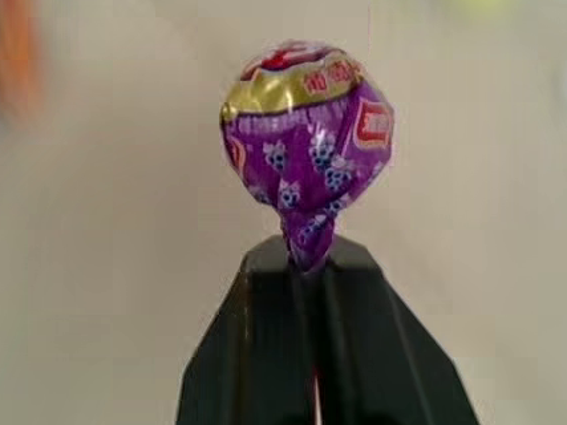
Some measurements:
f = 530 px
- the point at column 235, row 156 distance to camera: 3 in
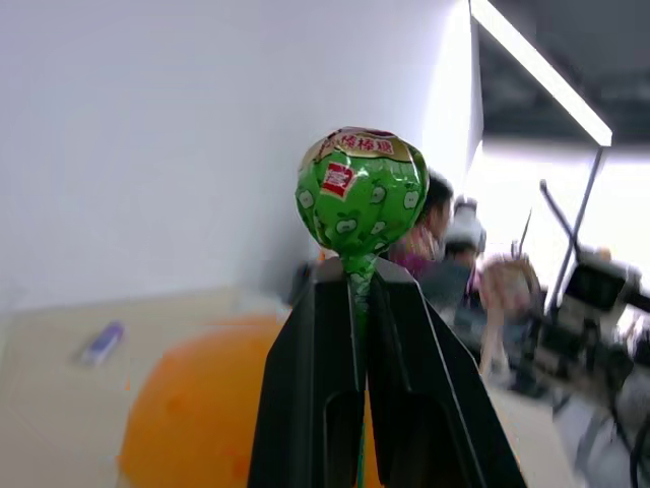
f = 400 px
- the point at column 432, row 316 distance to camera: 3 in
